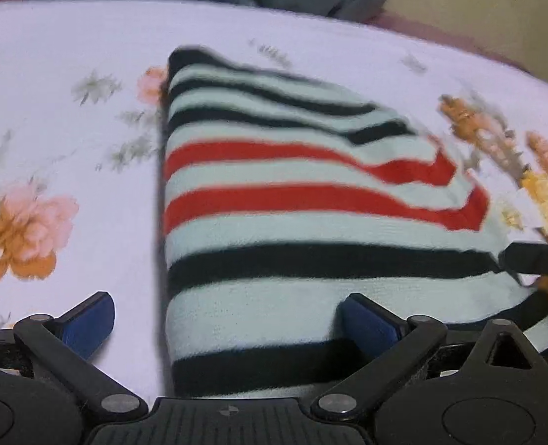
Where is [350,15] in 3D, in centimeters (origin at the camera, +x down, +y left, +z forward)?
(-86.8, -34.4, 138.5)

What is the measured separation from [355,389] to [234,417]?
2.5 cm

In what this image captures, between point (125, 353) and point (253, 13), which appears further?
point (253, 13)

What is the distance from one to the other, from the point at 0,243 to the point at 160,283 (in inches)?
3.52

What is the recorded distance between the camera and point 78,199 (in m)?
0.187

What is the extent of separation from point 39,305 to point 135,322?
0.047m

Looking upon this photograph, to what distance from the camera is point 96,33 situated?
0.312 metres

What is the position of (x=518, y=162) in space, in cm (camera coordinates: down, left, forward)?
(-6.6, -28.9, 36.5)

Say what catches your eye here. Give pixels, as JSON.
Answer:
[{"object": "small striped garment", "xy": [298, 222]}]

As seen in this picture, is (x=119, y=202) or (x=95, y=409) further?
(x=119, y=202)

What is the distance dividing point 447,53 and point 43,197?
616 millimetres

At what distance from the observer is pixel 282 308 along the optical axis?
14.0 cm

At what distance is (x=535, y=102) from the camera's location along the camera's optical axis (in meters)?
0.523

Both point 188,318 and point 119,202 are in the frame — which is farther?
point 119,202

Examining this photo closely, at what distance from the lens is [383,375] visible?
7.4cm

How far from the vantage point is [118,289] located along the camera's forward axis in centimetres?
16.3

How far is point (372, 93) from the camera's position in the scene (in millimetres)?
359

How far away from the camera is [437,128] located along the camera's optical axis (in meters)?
0.352
